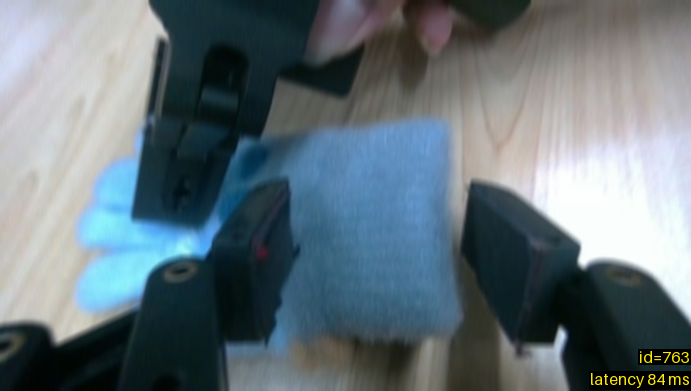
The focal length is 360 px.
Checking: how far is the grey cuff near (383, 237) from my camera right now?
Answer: 88 mm
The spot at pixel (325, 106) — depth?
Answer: 153 mm
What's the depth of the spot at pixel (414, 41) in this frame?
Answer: 157 mm
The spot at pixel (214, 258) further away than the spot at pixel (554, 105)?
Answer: No
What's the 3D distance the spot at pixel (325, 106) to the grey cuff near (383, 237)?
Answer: 83 mm
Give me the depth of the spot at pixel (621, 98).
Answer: 121 mm
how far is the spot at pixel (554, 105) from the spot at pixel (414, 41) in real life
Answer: 65 mm
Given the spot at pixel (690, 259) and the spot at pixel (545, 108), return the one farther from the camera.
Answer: The spot at pixel (545, 108)
